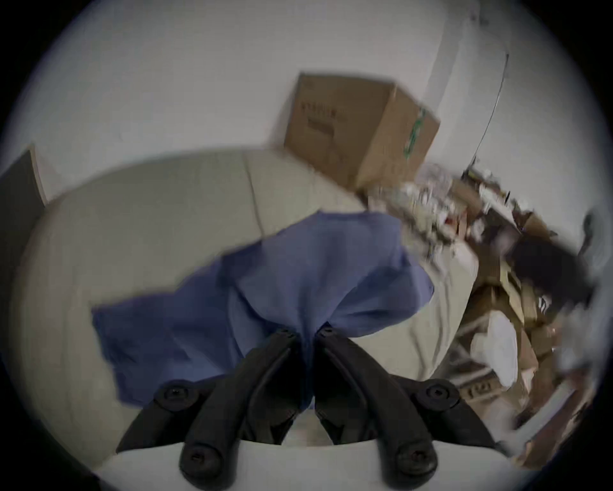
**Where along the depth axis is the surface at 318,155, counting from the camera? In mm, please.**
781 mm from the camera.

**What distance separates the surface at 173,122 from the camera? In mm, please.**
It's roughly 555 mm from the lens.

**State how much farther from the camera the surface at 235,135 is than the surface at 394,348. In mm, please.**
517 mm, approximately.

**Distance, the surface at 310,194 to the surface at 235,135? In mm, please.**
599 mm

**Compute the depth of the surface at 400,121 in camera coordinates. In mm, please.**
530 mm.

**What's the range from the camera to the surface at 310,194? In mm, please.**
Roughly 594 mm from the viewpoint.

